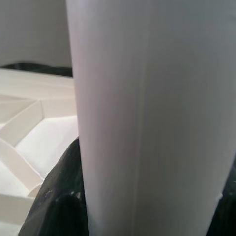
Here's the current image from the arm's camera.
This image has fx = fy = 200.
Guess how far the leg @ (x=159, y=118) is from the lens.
2.0 inches
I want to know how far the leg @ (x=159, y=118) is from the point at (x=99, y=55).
0.9 inches
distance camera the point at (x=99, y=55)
1.9 inches
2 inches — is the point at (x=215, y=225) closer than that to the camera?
no
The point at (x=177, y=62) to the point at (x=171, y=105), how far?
0.4 inches
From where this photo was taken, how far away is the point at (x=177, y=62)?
1.8 inches
